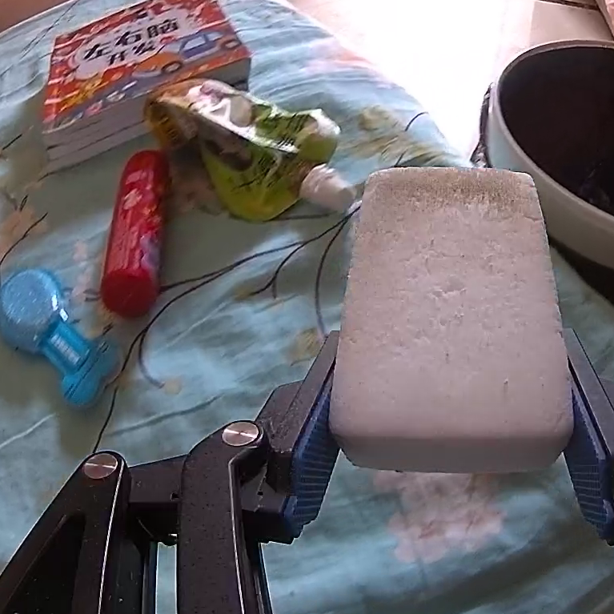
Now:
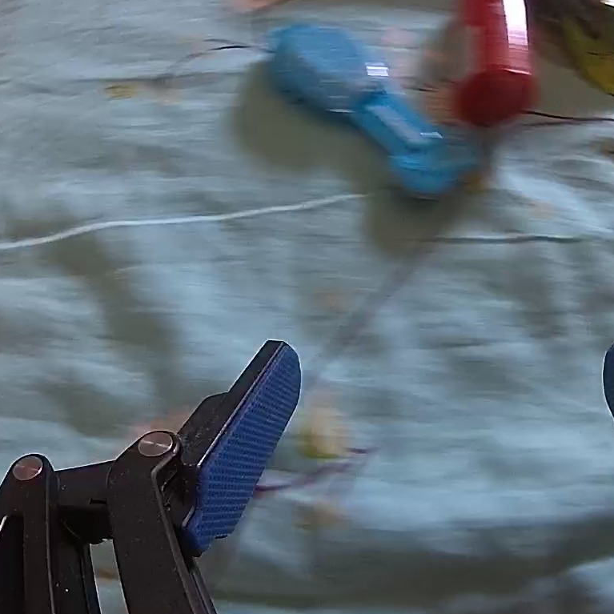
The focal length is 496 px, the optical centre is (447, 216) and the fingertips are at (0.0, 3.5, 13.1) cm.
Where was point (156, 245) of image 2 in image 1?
out of view
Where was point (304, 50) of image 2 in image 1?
[9, 305]
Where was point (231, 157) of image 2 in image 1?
out of view
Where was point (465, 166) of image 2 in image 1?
[108, 369]
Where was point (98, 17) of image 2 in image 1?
out of view
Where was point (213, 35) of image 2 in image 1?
out of view
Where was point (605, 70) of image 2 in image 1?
[257, 198]
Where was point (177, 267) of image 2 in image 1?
out of view
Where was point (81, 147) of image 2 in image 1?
out of view
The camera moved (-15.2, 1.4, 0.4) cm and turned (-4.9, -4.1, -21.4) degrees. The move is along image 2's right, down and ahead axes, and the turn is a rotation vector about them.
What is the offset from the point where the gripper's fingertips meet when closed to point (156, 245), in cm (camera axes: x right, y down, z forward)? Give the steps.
Match in image 1: out of view, so can't triangulate
Depth ≈ 13.9 cm
Right of the camera ≈ -9.3 cm
Down from the camera ≈ 0.9 cm
From the fingertips = (right, down, depth) − fingertips = (-9.3, 0.9, 13.9) − (0.0, 3.5, 13.1) = (-9.3, -2.6, 0.8) cm
If I closed now, would that point be between the fingertips? no
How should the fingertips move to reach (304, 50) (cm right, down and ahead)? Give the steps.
Match in image 1: (9, 305)
Lens distortion: too large to triangulate
Depth ≈ 18.4 cm
Right of the camera ≈ -5.7 cm
Down from the camera ≈ -6.6 cm
From the fingertips = (right, down, depth) − fingertips = (-5.7, -6.6, 18.4) − (0.0, 3.5, 13.1) = (-5.7, -10.1, 5.3) cm
If I closed now, would that point be between the fingertips? no
